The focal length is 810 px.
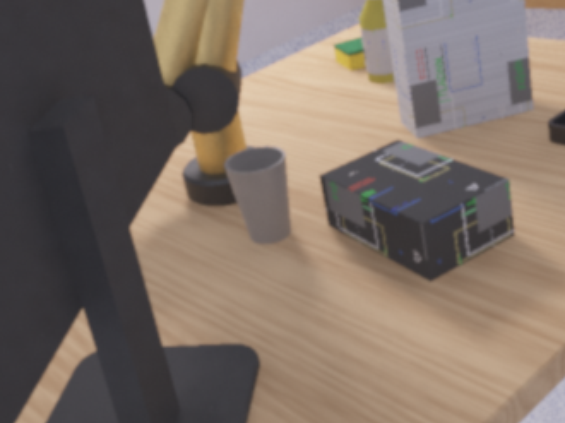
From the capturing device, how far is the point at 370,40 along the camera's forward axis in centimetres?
123.3

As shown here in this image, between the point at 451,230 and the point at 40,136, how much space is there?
41.6 cm

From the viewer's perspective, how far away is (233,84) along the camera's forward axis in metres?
0.922

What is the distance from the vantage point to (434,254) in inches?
30.41

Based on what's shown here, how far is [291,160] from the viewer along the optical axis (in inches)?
42.21

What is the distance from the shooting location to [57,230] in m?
0.536

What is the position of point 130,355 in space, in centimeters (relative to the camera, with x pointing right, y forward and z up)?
(-10.6, 57.7, -9.9)

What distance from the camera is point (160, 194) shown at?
1050 mm

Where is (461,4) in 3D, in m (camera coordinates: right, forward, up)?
(0.218, 0.994, 0.252)

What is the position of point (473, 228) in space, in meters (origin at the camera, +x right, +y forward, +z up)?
(0.177, 0.791, -0.014)

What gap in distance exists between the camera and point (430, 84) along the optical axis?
1033 mm

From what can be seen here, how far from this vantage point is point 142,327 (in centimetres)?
60.2

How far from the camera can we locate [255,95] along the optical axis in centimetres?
132.1
